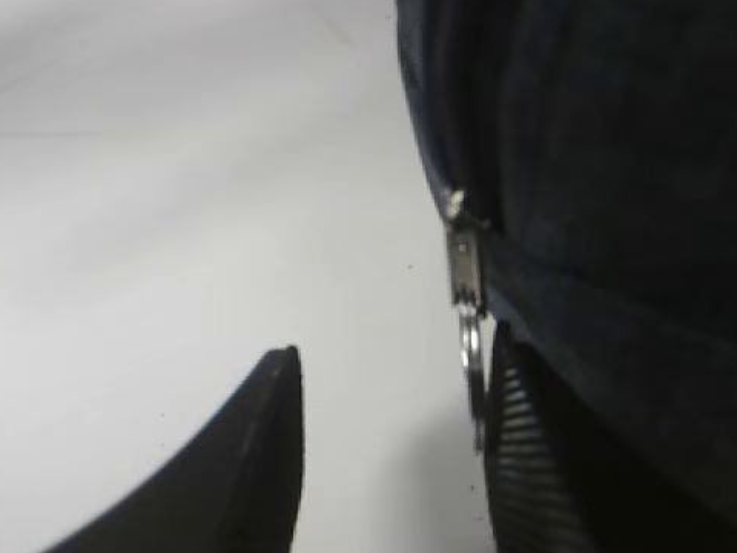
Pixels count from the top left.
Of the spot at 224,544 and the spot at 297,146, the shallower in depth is the spot at 224,544.
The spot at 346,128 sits 0.24 m from the camera.
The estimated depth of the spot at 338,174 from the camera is 0.23 m.
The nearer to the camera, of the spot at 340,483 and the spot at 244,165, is the spot at 340,483.
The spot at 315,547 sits 0.17 m from the camera.
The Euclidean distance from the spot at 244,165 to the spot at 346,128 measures 0.04 m.
